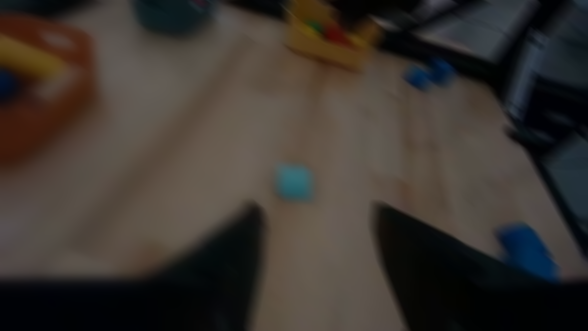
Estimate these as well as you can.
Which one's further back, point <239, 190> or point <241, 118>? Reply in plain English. Point <241, 118>.
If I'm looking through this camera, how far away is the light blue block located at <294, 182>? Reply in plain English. Approximately 0.281 m.
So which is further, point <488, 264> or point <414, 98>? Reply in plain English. That's point <414, 98>.
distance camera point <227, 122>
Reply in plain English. 0.343 m.
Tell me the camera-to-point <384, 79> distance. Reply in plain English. Estimated at 0.500 m.
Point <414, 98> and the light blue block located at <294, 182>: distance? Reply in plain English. About 0.305 m apart.
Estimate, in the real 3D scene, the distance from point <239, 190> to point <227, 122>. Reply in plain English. Just about 0.099 m.
